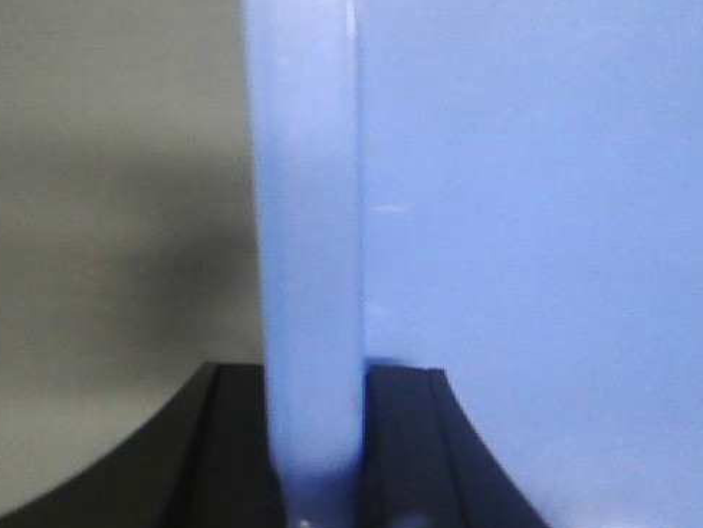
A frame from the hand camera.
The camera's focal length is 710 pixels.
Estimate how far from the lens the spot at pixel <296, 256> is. Somewhere near 8.0 centimetres.
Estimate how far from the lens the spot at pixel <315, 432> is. Somewhere near 8.9 centimetres.
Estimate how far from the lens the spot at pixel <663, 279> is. Somewhere near 15.7 centimetres.
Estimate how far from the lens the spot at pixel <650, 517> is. Somewhere near 17.0 centimetres.
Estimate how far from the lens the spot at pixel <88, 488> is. Somewhere near 7.2 centimetres.
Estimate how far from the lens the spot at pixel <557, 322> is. Somewhere near 15.5 centimetres.
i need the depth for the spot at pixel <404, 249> It's roughly 14.8 centimetres from the lens.
